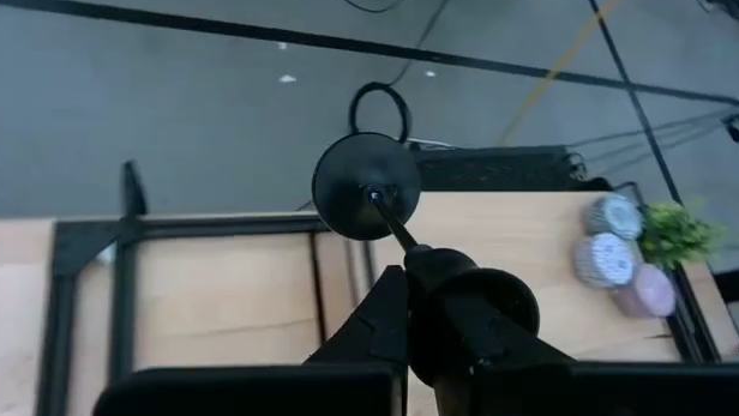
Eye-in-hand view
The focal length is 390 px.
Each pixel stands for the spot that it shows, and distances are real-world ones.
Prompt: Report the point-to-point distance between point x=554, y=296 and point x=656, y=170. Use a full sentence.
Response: The Euclidean distance from point x=554, y=296 to point x=656, y=170 measures 2.08 metres.

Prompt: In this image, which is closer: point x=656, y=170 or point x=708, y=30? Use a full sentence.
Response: In this photo, of point x=656, y=170 and point x=708, y=30, the one closer to the camera is point x=656, y=170.

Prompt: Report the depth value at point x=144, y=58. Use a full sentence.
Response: Point x=144, y=58 lies at roughly 1.37 metres from the camera.

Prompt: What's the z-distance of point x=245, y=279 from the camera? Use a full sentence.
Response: From the viewpoint of this photo, point x=245, y=279 is 0.48 metres away.

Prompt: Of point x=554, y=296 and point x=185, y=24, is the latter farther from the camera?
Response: yep

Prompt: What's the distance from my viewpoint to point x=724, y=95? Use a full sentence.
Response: The distance between the lens and point x=724, y=95 is 2.65 metres.

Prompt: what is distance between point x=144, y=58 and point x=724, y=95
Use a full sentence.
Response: The distance separating point x=144, y=58 and point x=724, y=95 is roughly 3.50 metres.

